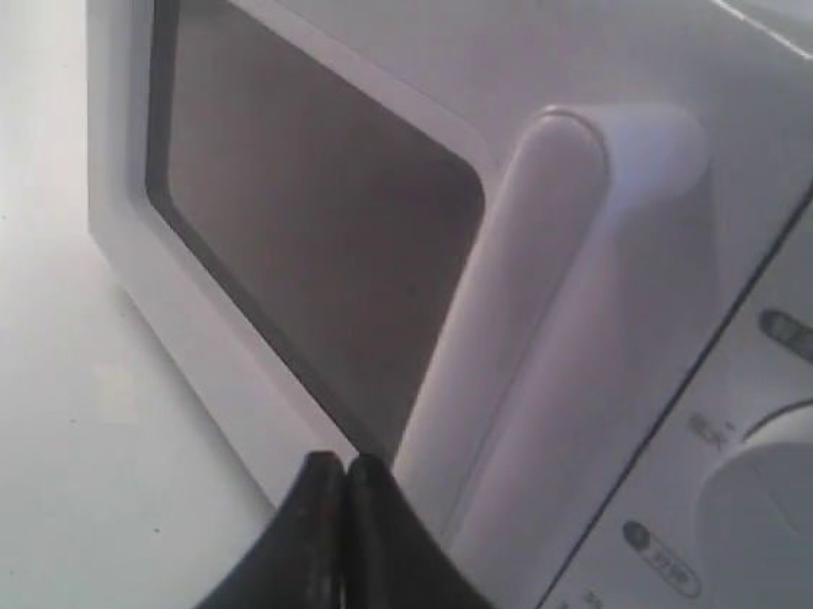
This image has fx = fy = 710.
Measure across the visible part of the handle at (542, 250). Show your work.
Actual size ≈ 8.9 cm
Edges: (400, 448), (647, 105)
Size in the image = √((647 − 400)² + (448 − 105)²) = 423 px
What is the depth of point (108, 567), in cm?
28.7
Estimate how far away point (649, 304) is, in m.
0.14
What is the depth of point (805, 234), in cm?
11.8
